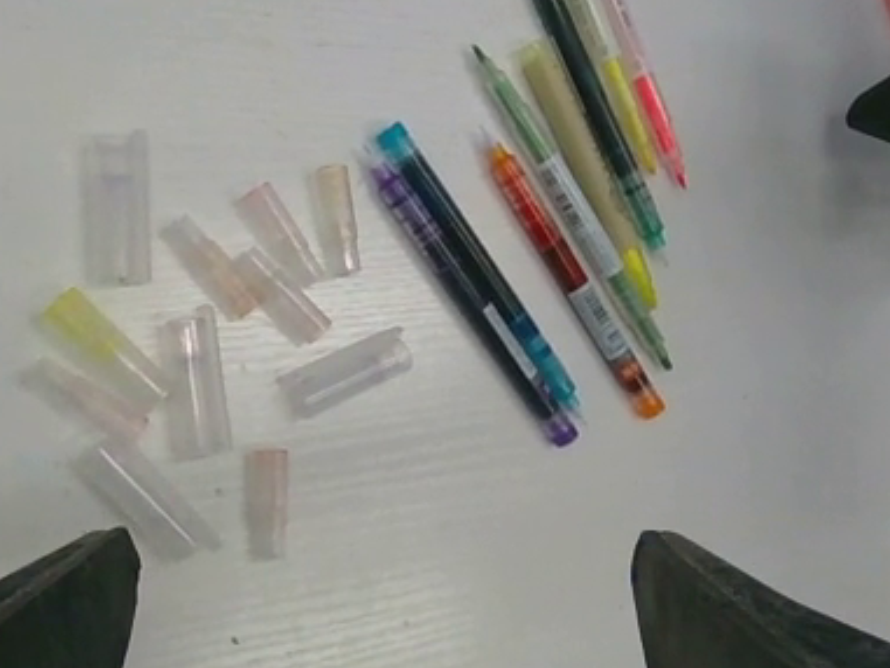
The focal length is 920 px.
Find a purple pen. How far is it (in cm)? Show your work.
Position in the image: (395, 192)
Edge pixels: (372, 159), (569, 444)
Span in pixels = sqrt((569 - 372)^2 + (444 - 159)^2) = 346 px
Actual span: about 11.7 cm
Depth = focal length * actual span / span in pixels = 920 * 11.7 / 346 = 31.1 cm
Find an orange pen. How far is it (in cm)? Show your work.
Position in the image: (510, 174)
Edge pixels: (486, 139), (655, 416)
Span in pixels = sqrt((655 - 486)^2 + (416 - 139)^2) = 324 px
Actual span: about 11.7 cm
Depth = focal length * actual span / span in pixels = 920 * 11.7 / 324 = 33.2 cm
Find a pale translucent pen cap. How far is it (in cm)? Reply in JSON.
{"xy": [363, 365], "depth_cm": 29.0}
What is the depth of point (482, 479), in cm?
31.1
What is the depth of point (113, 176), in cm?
25.5
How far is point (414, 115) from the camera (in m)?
0.299
